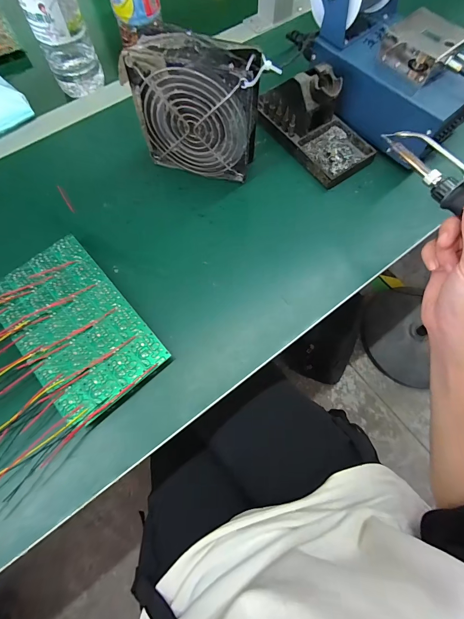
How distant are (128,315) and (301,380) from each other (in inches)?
33.66

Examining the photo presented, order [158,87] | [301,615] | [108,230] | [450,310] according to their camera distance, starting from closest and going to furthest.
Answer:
[301,615] → [450,310] → [158,87] → [108,230]

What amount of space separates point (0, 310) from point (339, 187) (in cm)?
39.1

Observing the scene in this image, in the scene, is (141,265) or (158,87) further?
(141,265)

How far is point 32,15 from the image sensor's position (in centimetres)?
33.5

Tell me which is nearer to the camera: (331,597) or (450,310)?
(331,597)

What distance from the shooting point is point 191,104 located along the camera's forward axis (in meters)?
0.283

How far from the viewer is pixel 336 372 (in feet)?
3.156

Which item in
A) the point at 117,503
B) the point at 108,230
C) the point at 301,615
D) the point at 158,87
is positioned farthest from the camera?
the point at 117,503

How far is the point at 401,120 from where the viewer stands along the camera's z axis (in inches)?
12.93

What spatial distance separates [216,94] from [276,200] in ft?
0.448

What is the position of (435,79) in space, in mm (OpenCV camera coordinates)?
(215, -244, 314)

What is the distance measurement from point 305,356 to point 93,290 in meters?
0.785

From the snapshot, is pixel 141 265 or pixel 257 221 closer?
pixel 141 265

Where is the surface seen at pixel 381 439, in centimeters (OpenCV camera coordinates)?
(47.6, 41.2, 94.0)

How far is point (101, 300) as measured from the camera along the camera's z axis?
291mm

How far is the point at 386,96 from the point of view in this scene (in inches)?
12.90

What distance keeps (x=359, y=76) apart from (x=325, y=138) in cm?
6.6

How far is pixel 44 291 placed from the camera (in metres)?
0.294

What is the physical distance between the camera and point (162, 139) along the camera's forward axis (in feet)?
1.071

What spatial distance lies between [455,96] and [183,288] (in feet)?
1.190

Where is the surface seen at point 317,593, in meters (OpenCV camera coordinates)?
(0.059, 0.197, 0.205)

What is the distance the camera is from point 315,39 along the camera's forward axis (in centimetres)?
34.4
